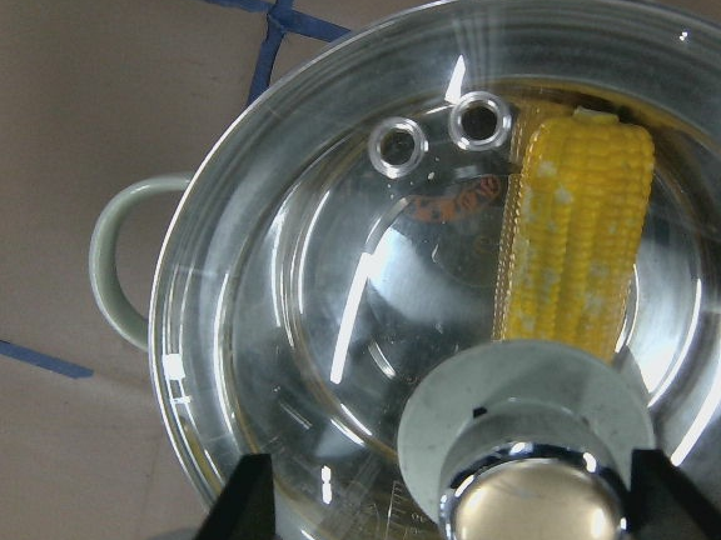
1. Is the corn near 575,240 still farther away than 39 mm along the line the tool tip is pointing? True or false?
true
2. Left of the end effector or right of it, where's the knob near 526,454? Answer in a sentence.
To grasp the knob near 526,454, the jaws have to slide right.
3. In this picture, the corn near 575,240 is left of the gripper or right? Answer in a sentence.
The corn near 575,240 is positioned to the gripper's right.
